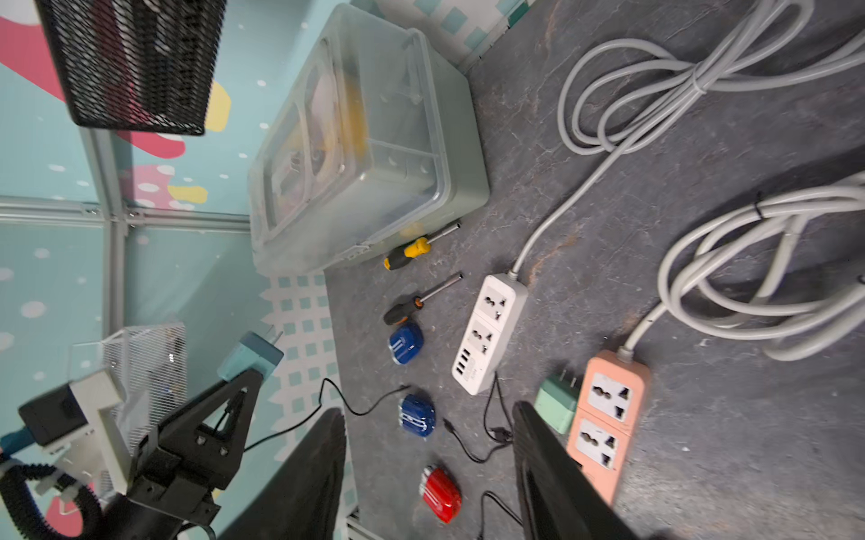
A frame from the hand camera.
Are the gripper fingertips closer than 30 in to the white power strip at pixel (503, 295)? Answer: yes
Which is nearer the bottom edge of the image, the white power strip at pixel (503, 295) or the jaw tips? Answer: the jaw tips
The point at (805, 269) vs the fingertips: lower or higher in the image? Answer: higher
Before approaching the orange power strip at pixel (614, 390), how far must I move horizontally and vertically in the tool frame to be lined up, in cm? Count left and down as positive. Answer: [-18.2, 14.8]
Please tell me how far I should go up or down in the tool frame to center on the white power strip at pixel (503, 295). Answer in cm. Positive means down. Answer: 12.0
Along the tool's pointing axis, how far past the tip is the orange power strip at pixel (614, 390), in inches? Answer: 5.9
